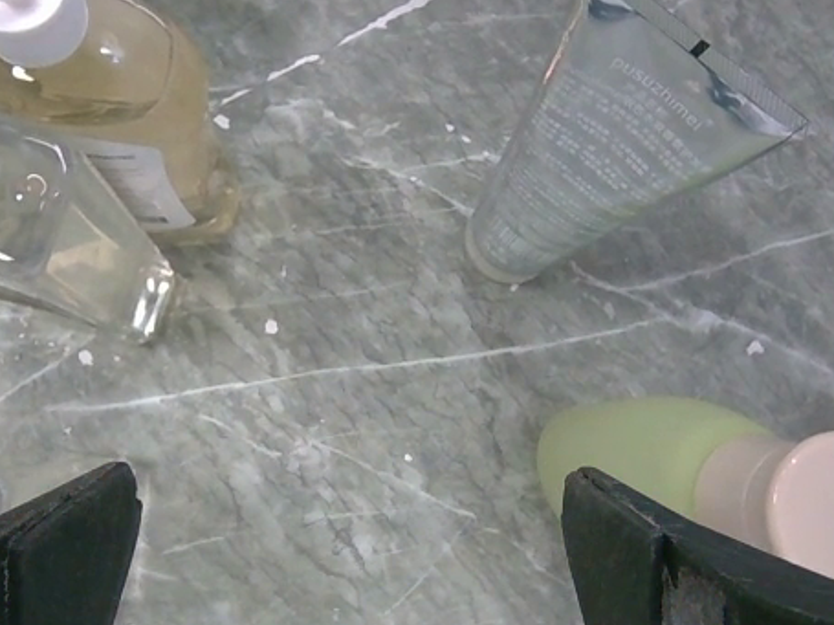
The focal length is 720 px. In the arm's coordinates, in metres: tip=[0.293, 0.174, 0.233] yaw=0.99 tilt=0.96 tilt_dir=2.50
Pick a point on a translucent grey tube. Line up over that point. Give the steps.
Translucent grey tube: at (642, 116)
Where the gripper would land: (332, 455)
Gap right in the image ≈ 0.092 m
Gap up in the image ≈ 0.109 m
Image right, in the arm's axes = (cos(yaw), sin(yaw)) = (cos(0.99), sin(0.99)) = (0.549, 0.836)
Image up, in the arm's axes = (-sin(yaw), cos(yaw)) = (-0.836, 0.549)
Move = gap right × image right + gap up × image up = 0.092 × (0.549, 0.836) + 0.109 × (-0.836, 0.549) = (-0.041, 0.137) m
New position = tip + move = (0.293, 0.174) + (-0.041, 0.137) = (0.252, 0.311) m
Distance to move = √((-0.041)² + 0.137²) = 0.143 m
Already lined up (within 0.02 m)? 0.143 ≥ 0.02, so no
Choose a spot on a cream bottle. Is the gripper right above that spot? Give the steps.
Cream bottle: at (46, 46)
Where the gripper would land: (332, 455)
Gap right in the image ≈ -0.088 m
Gap up in the image ≈ 0.118 m
Image right, in the arm's axes = (cos(yaw), sin(yaw)) = (cos(0.99), sin(0.99)) = (0.549, 0.836)
Image up, in the arm's axes = (-sin(yaw), cos(yaw)) = (-0.836, 0.549)
Move = gap right × image right + gap up × image up = -0.088 × (0.549, 0.836) + 0.118 × (-0.836, 0.549) = (-0.147, -0.009) m
New position = tip + move = (0.293, 0.174) + (-0.147, -0.009) = (0.146, 0.165) m
Distance to move = √((-0.147)² + (-0.009)²) = 0.147 m
Lined up (within 0.02 m)? 0.147 ≥ 0.02, so no
